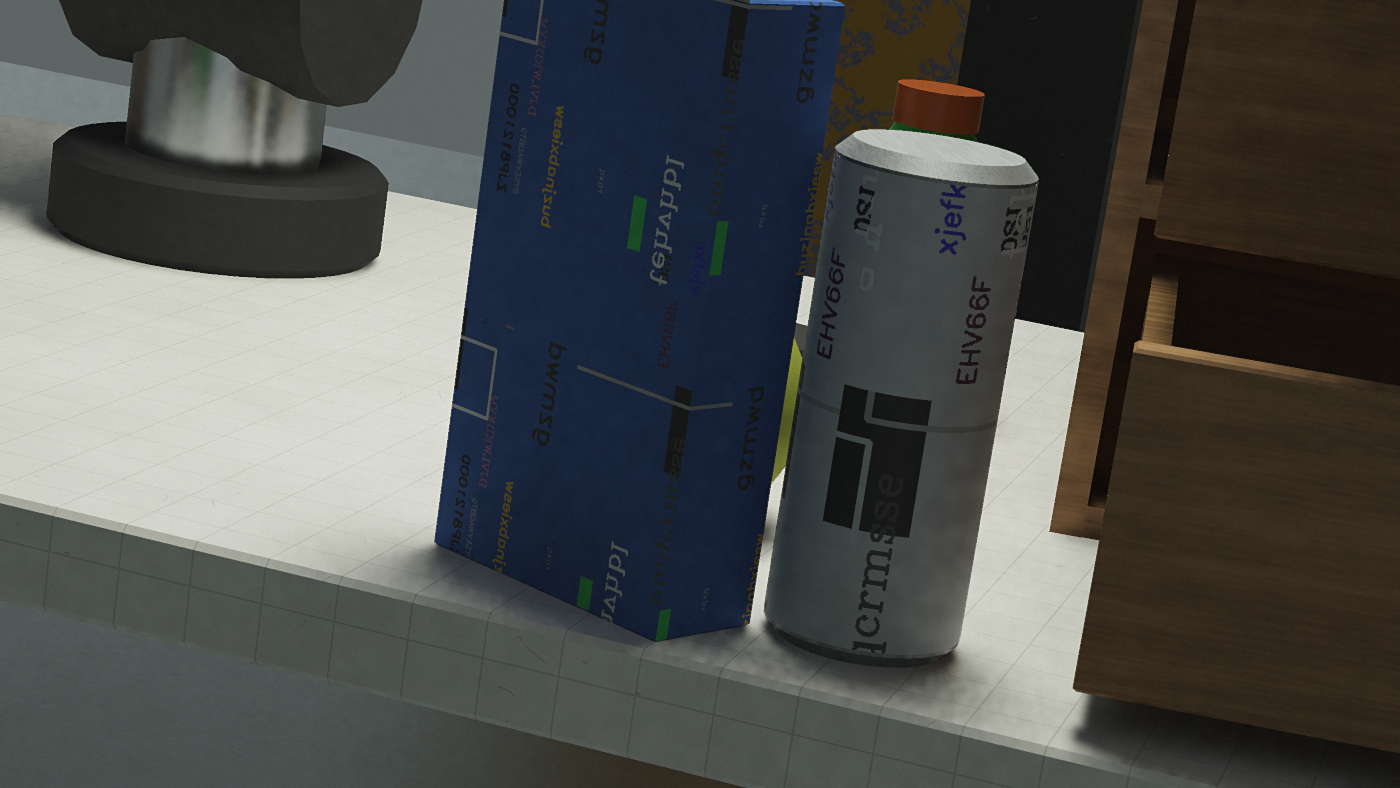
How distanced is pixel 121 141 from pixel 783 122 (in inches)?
18.85

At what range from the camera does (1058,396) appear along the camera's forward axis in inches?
45.43

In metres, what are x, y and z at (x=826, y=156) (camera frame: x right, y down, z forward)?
(0.170, -0.320, 4.160)

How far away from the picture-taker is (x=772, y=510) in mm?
941

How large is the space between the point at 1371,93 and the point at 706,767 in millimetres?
250

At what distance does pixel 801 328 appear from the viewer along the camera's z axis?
1.054m

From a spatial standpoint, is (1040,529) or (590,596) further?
(1040,529)

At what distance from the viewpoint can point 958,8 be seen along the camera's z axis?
4.069 meters

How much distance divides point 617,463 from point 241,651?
116mm

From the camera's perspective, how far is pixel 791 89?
780 mm

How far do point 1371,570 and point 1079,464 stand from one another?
210 mm

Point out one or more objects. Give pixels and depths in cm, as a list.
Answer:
- box (636,300): 79.4 cm

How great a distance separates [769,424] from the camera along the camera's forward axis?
2.652 feet

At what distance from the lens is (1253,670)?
2.506ft

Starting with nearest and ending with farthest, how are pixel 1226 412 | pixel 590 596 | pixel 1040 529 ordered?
pixel 1226 412 < pixel 590 596 < pixel 1040 529

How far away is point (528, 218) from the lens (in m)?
0.820

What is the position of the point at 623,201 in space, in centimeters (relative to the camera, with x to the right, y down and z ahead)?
(-2.0, -4.9, 79.5)

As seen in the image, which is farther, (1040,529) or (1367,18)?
(1040,529)
